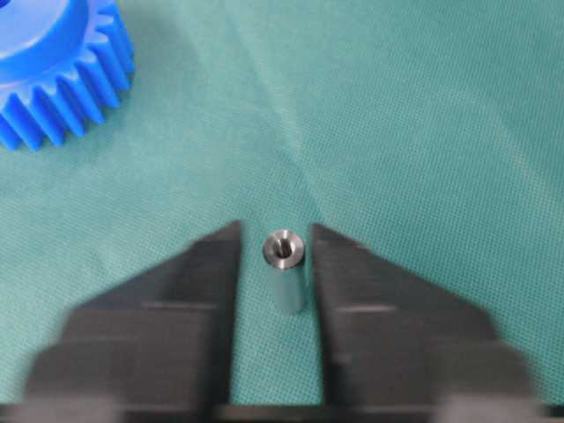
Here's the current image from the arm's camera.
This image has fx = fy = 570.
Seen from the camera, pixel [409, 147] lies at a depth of 0.226 m.
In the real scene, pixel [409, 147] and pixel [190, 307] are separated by 0.152 m, point to point.
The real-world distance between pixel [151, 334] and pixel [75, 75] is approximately 0.155 m.
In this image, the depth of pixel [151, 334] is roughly 0.085 m.
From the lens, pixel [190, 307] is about 0.095 m away.
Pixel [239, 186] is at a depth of 0.221 m.
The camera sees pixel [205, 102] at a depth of 0.239 m.
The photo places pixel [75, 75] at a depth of 0.211 m.
